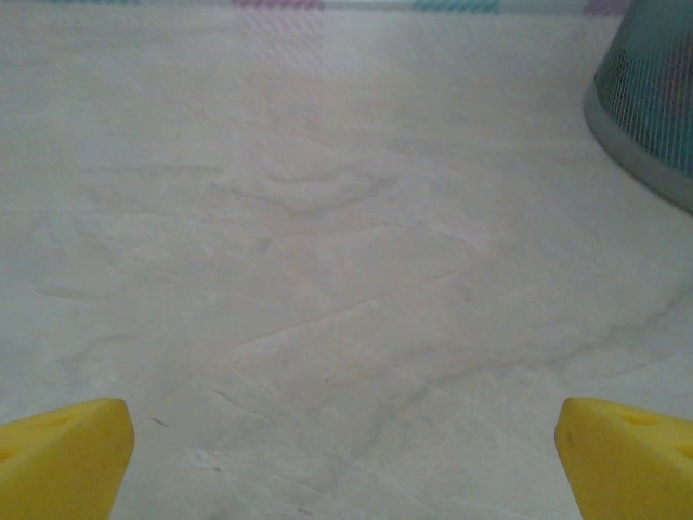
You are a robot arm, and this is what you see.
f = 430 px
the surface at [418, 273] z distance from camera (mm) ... 195
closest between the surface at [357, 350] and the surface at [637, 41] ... surface at [357, 350]
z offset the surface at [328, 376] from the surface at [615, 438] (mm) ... 86
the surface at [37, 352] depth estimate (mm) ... 161
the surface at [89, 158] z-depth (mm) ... 235
